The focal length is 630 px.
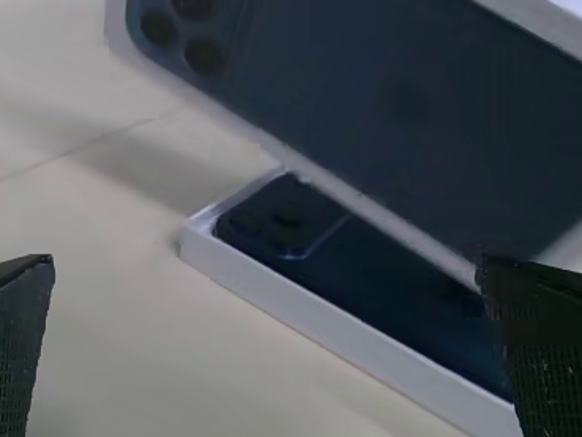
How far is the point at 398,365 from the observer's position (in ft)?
0.734

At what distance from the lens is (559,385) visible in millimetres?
83

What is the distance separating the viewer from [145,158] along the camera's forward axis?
326 millimetres

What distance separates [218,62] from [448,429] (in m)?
0.147

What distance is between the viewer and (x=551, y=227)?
178 millimetres

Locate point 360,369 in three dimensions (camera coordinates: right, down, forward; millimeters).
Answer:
(25, 56, 234)

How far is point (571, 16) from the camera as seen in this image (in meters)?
0.144

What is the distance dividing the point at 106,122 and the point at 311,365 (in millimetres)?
198

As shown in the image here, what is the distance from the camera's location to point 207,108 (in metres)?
0.218

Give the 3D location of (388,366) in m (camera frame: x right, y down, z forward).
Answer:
(0.034, 0.053, 0.226)

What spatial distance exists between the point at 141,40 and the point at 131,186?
105 mm

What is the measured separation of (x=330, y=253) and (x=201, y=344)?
0.063 m

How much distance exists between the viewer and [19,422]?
82mm

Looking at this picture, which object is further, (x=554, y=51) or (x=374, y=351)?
(x=374, y=351)

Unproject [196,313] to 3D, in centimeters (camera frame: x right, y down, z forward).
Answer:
(-3.7, 3.7, 24.3)

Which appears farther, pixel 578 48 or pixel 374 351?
pixel 374 351

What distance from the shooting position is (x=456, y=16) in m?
0.155

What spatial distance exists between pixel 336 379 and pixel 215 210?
3.41 inches

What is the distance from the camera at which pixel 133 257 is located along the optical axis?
0.261 metres

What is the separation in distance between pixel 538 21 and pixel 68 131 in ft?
0.850
